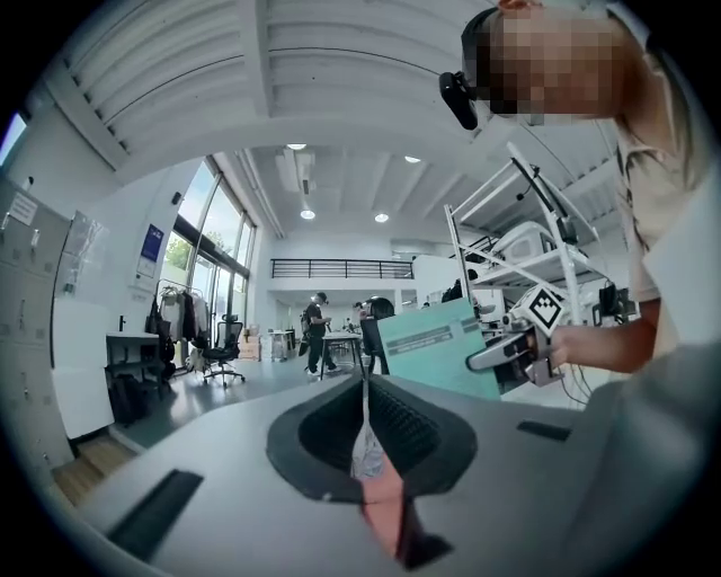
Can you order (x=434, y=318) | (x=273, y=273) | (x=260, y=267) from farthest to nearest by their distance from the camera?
(x=273, y=273)
(x=260, y=267)
(x=434, y=318)

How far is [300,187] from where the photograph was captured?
4.780m

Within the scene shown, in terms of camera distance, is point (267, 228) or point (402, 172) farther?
point (267, 228)

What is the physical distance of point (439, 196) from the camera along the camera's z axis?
569.4cm

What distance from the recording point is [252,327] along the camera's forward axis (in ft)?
13.425

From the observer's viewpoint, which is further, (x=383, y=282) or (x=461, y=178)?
(x=383, y=282)

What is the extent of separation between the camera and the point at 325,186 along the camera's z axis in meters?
5.206

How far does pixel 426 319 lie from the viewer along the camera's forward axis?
287 mm

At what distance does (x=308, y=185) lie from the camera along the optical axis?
13.980 feet

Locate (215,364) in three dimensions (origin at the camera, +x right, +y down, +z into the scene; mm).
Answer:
(-2850, 1485, 2521)

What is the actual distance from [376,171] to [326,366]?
565.6 cm

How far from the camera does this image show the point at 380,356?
1.435 m

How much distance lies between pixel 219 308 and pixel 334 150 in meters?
5.110

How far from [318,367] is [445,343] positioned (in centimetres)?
348.6

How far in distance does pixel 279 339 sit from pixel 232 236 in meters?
3.339

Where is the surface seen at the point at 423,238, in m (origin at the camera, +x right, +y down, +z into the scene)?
(2.853, -2.359, 7.534)

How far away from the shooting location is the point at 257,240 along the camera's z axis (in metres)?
5.335

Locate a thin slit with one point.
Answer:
[364, 428]
